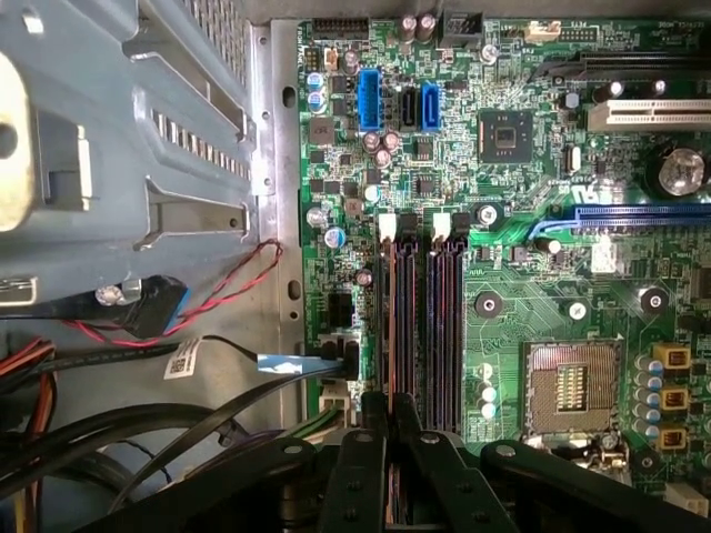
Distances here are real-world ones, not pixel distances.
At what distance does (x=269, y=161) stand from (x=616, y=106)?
14.2cm

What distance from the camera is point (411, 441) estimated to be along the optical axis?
117 millimetres

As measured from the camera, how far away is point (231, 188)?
0.485ft

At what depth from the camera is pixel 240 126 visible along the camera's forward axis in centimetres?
16.1

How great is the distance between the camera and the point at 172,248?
3.87 inches

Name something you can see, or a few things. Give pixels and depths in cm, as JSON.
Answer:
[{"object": "CPU socket", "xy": [573, 388], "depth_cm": 19.5}]

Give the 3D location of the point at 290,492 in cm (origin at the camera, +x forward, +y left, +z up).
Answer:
(9.8, 1.5, -5.0)

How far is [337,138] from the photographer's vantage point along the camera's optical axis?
0.596 ft

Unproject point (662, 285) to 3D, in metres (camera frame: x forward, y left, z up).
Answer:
(0.193, -0.136, -0.007)

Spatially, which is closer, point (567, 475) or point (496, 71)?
point (567, 475)

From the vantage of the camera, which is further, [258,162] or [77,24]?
[258,162]

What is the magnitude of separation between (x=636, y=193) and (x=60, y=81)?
20.6 centimetres

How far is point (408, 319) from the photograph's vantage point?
7.27 inches

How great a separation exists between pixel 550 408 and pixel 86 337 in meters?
0.209

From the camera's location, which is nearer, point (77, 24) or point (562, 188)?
point (77, 24)

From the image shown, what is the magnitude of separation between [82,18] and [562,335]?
0.643 feet

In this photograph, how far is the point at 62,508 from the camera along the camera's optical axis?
20.2 cm

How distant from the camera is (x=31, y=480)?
0.136 meters
